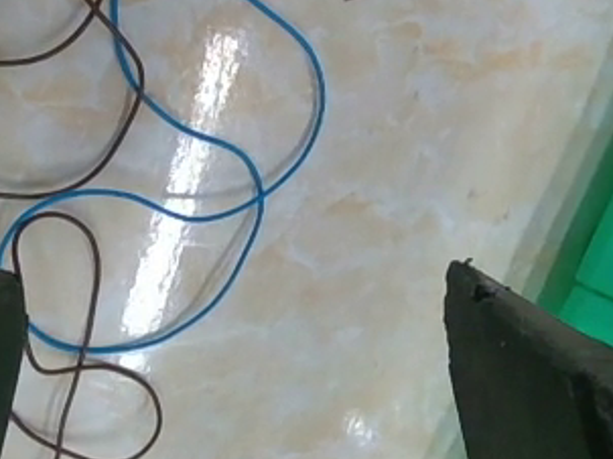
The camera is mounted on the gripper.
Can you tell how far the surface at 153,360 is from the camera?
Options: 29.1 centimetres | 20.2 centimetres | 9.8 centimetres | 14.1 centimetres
29.1 centimetres
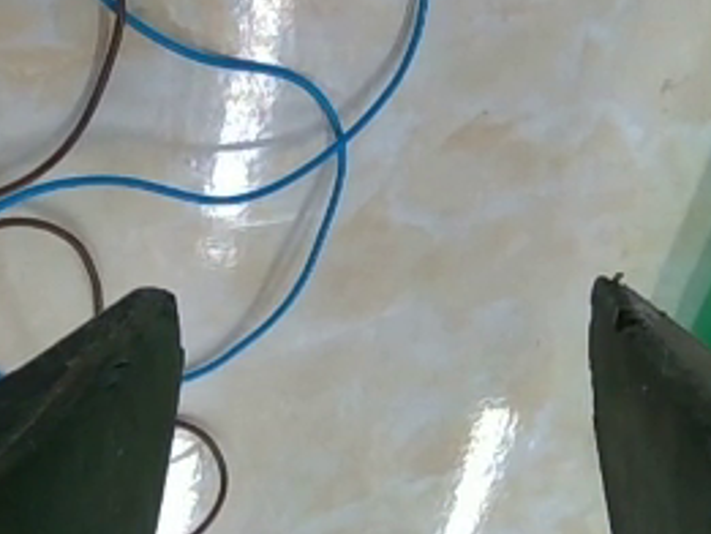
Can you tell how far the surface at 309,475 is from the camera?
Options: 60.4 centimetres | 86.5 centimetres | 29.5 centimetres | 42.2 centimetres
29.5 centimetres
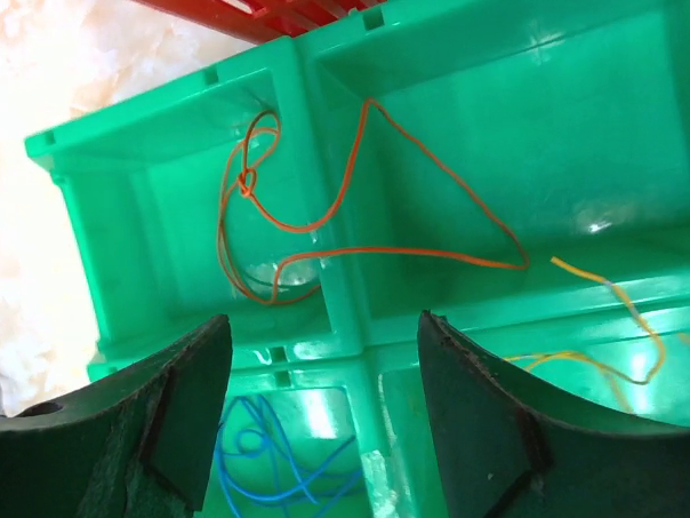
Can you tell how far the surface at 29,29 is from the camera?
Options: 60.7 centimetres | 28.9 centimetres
28.9 centimetres
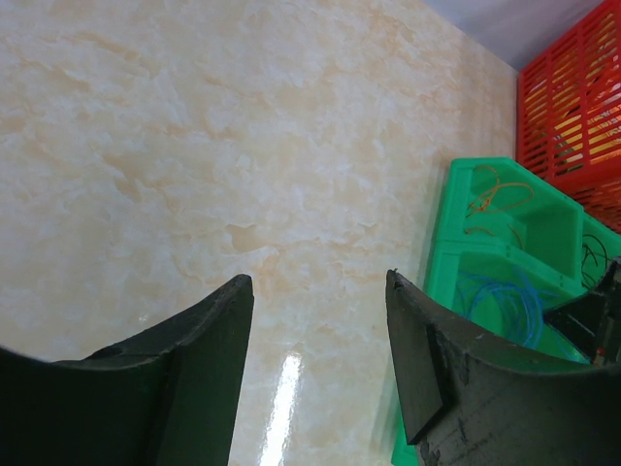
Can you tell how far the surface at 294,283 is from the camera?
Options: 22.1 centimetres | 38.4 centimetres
38.4 centimetres
